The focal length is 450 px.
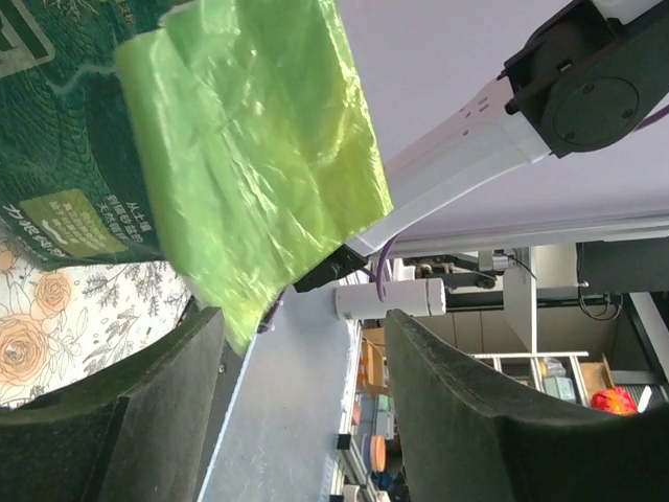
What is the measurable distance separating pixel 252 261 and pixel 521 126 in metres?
0.239

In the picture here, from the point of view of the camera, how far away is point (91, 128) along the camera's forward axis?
0.642 ft

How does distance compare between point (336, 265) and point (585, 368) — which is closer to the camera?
point (336, 265)

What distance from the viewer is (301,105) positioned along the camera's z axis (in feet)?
0.612

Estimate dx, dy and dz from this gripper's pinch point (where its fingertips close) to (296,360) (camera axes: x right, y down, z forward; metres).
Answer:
(-0.047, 0.142, 0.515)

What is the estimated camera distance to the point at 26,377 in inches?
10.01

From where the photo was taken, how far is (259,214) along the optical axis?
7.47 inches

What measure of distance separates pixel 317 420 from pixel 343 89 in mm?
644

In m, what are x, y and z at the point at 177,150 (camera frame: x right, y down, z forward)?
(-0.053, -0.034, 0.148)

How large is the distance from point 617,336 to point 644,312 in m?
0.338

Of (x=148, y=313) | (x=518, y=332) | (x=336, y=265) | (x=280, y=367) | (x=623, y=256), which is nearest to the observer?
(x=148, y=313)

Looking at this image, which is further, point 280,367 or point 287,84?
point 280,367

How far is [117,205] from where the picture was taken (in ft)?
0.717

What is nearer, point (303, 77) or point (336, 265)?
point (303, 77)

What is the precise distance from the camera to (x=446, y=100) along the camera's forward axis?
2.288 feet

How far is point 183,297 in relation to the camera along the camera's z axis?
0.415m

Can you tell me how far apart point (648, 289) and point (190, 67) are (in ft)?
3.383

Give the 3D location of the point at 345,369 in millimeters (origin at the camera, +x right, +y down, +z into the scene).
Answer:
(21, 245, 925)

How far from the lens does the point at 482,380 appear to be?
0.284 feet

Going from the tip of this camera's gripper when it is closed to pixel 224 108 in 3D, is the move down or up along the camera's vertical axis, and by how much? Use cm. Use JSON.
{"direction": "up", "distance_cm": 7.3}

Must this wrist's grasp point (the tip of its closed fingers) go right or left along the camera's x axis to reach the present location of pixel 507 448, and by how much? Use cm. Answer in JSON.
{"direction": "right", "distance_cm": 3.2}

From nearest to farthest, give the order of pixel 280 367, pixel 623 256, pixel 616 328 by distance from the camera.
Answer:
1. pixel 280 367
2. pixel 623 256
3. pixel 616 328

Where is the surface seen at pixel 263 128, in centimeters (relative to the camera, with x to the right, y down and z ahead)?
(-2.9, -4.9, 18.0)

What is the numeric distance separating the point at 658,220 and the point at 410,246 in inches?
16.06

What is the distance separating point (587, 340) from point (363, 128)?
4.867 meters

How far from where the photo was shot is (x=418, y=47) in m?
0.650

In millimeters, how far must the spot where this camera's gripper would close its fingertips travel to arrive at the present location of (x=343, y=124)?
93
